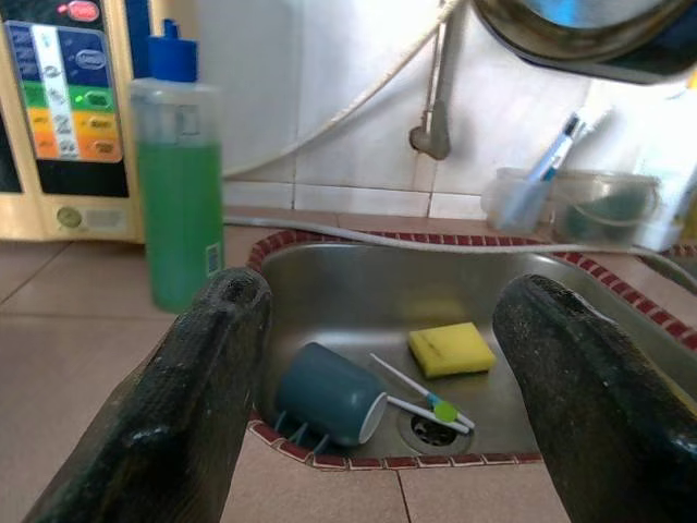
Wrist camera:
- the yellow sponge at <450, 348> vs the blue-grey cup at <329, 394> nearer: blue-grey cup
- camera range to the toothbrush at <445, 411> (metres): 0.496
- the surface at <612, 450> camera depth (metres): 0.063
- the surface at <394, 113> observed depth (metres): 0.559
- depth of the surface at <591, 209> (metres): 0.536
